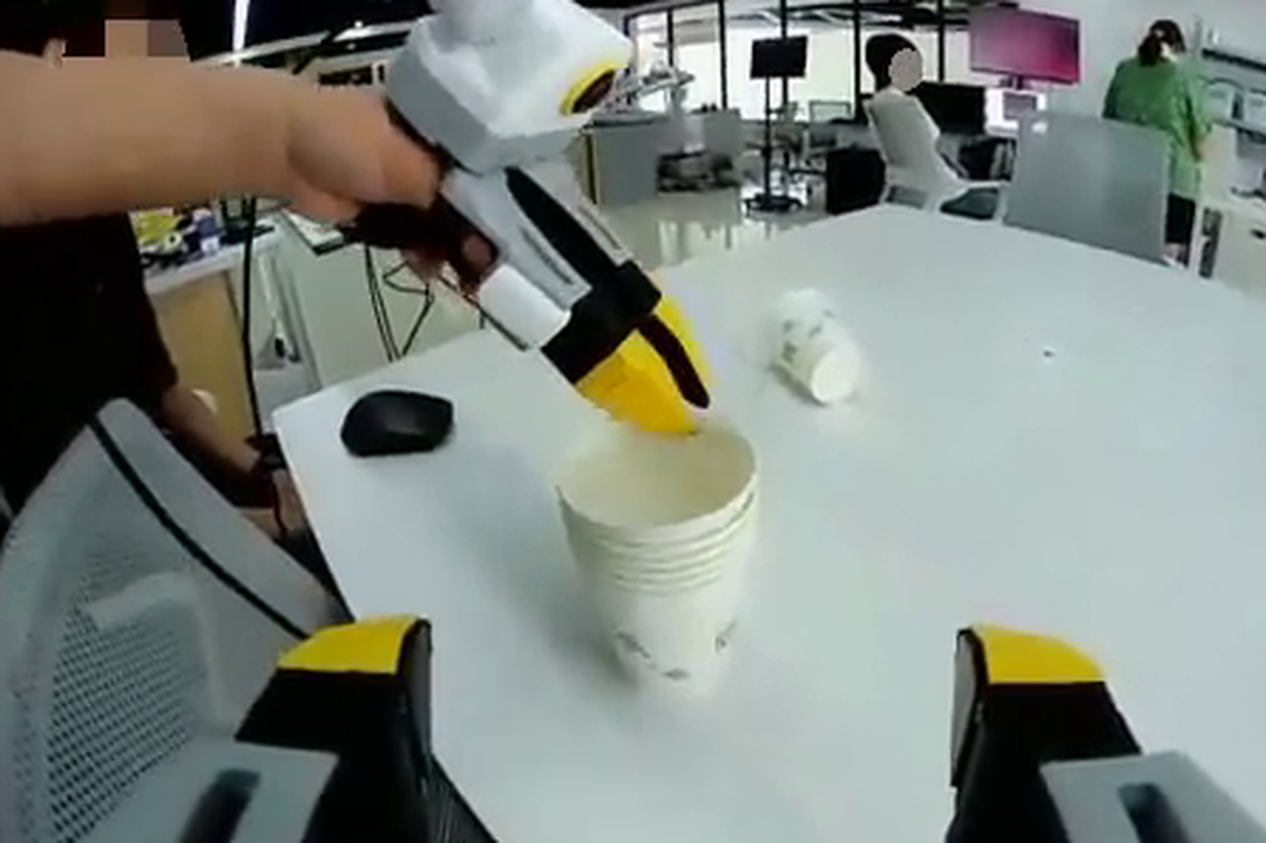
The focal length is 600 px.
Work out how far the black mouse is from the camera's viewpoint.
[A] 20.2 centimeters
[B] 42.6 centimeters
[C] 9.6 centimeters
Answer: B
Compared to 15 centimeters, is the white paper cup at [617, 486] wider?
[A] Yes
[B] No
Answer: B
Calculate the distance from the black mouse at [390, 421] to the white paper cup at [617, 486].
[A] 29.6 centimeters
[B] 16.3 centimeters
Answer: A
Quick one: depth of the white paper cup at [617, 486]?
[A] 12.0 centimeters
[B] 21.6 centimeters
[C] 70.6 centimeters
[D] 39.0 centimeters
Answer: B
